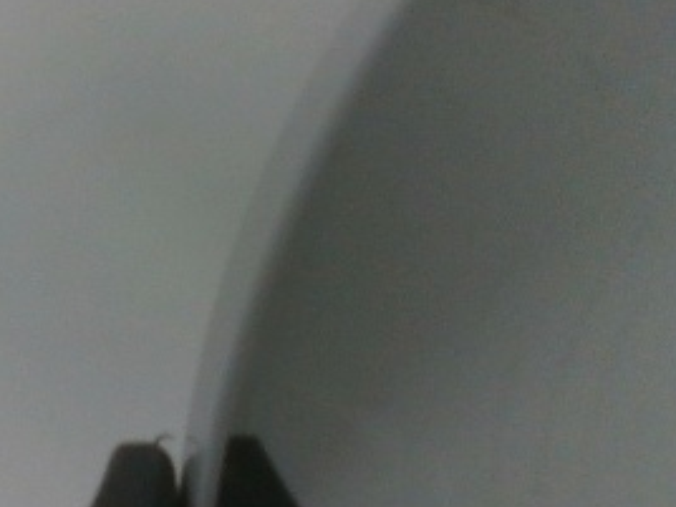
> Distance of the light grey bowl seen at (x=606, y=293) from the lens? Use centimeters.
13.9
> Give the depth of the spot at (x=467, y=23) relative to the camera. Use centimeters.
12.4
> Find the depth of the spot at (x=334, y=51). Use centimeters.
19.0
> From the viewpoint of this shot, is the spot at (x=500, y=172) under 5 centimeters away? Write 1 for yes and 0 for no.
0
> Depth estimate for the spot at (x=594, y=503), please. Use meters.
0.147
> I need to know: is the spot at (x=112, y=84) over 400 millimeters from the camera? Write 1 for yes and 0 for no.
0
